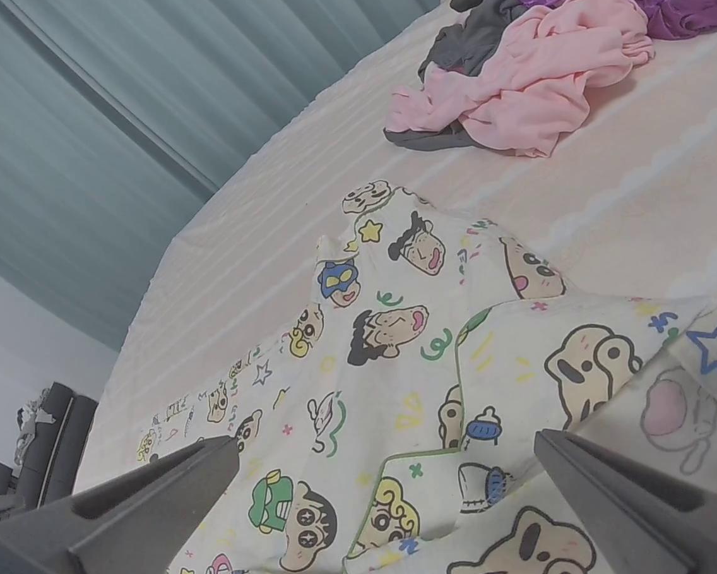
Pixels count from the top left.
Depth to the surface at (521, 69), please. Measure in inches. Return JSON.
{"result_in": 8.2}

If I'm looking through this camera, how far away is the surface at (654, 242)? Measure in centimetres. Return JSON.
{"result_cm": 13.4}

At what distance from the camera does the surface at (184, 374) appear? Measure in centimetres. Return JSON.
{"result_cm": 44.3}

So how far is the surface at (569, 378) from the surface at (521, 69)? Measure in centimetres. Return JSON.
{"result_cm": 23.3}

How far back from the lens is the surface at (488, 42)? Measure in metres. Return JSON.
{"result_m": 0.262}

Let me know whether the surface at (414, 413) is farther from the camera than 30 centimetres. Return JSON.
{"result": false}

